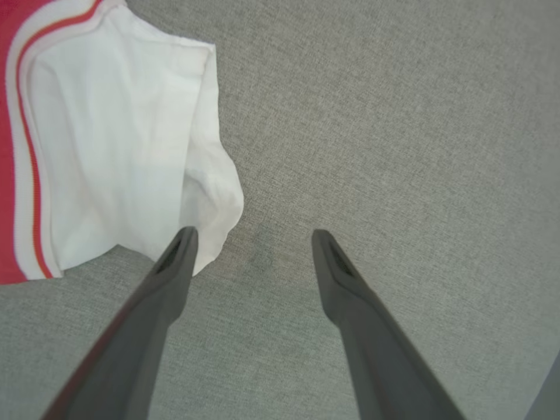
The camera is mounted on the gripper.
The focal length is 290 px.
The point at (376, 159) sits 17.6 centimetres from the camera.
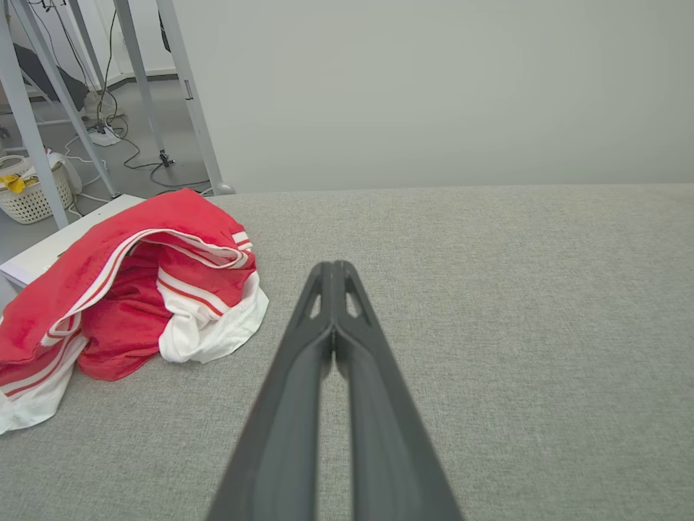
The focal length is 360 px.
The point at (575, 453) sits 20.4 centimetres from the camera.
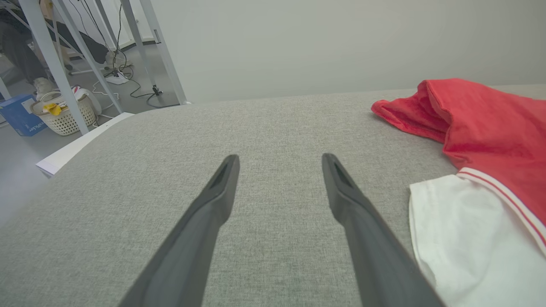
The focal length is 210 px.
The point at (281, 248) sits 15.2 centimetres from the camera.
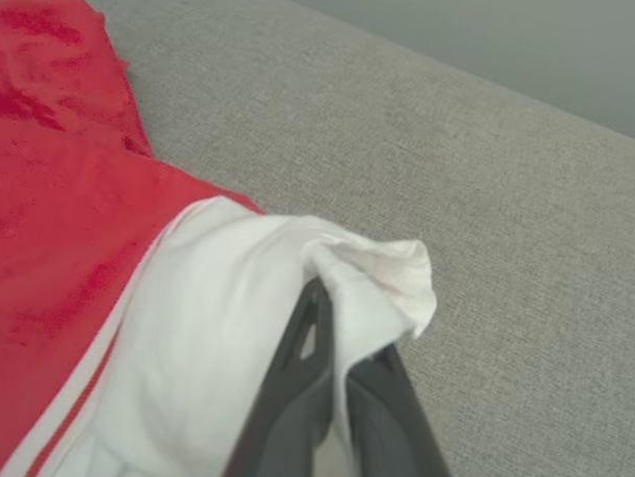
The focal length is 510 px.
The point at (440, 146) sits 30.4 centimetres from the camera.
